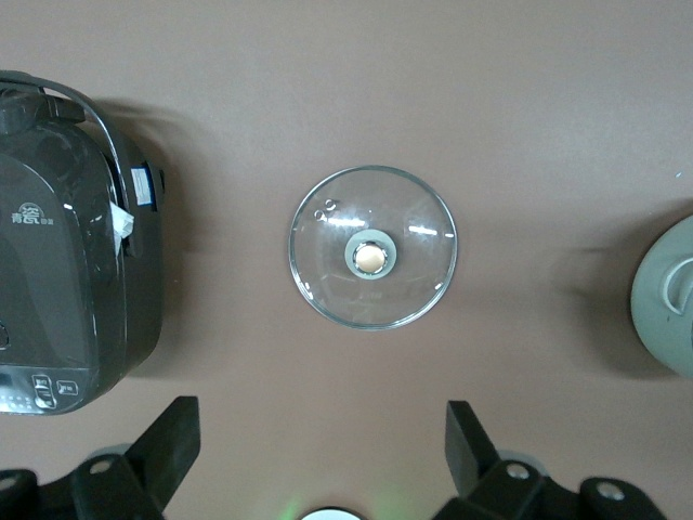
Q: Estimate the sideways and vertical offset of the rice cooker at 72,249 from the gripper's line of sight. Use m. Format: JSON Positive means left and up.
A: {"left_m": 0.274, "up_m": 0.054}
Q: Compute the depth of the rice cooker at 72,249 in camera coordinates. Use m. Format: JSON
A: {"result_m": 0.425}
